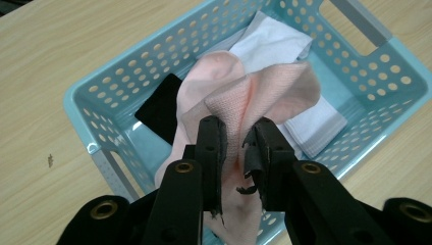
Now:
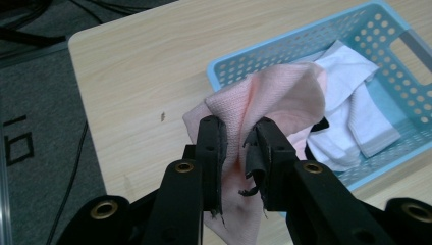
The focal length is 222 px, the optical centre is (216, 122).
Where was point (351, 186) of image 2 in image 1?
[276, 230]
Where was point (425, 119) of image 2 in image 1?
[372, 97]
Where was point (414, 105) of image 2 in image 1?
[358, 81]
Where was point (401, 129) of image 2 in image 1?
[348, 111]
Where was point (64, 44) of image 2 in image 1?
out of view
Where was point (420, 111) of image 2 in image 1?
[365, 87]
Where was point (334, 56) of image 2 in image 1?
[257, 34]
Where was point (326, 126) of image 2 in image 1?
hidden
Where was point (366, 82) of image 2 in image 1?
[300, 60]
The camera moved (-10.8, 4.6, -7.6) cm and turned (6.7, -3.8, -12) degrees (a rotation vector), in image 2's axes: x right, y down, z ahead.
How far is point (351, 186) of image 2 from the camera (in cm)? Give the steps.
In image 1: (276, 230)
Lens distortion: small
Without the rotation = (276, 230) rotated by (-6.7, 3.8, 12) degrees = (268, 279)
Parallax in y = 279 − 186 = 93 px
Pixels from centre = 279 − 122 = 157 px
Depth = (focal length × move down − pixels from centre × move ahead) / parallax = (222 × 4.6 − 157 × (-7.6)) / 93 = (1021.2 − (-1193.2)) / 93 = 2214.4 / 93 = 23.8 cm
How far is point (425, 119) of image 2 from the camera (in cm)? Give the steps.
In image 1: (372, 97)
Lens distortion: small
Without the rotation = (372, 97) rotated by (-6.7, 3.8, 12) degrees = (395, 159)
Parallax in y = 159 − 119 = 40 px
Pixels from centre = 159 − 122 = 37 px
Depth = (focal length × move down − pixels from centre × move ahead) / parallax = (222 × 4.6 − 37 × (-7.6)) / 40 = (1021.2 − (-281.2)) / 40 = 1302.4 / 40 = 32.6 cm
